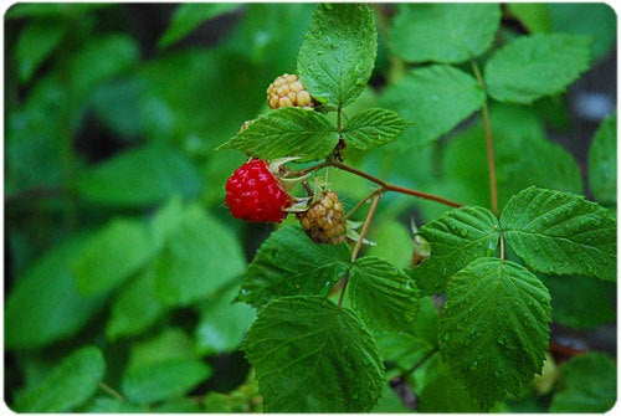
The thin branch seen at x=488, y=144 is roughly 0.1 inches across.
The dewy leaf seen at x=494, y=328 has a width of 1.4 inches.
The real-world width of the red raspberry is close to 0.6 inches.
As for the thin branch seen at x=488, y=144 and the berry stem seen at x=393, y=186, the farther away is the thin branch.
